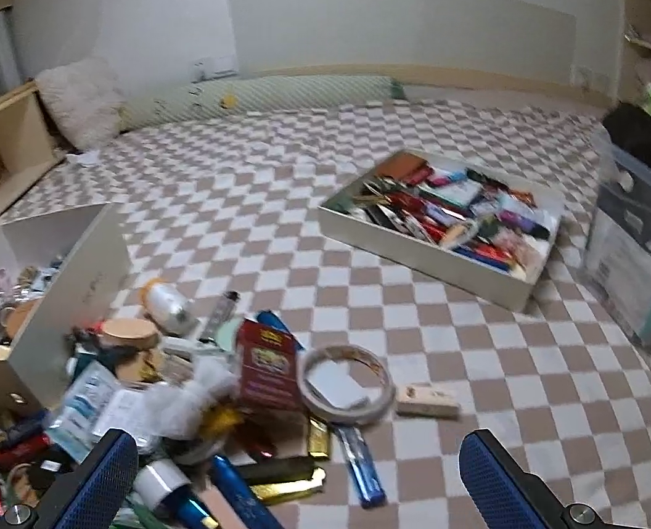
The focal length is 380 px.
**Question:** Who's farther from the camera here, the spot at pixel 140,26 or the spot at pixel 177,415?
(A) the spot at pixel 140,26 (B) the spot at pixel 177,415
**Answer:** A

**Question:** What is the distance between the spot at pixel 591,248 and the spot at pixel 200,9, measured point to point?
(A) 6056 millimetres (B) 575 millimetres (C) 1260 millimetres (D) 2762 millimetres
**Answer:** C

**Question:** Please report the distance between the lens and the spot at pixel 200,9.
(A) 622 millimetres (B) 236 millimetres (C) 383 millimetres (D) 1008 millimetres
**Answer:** D

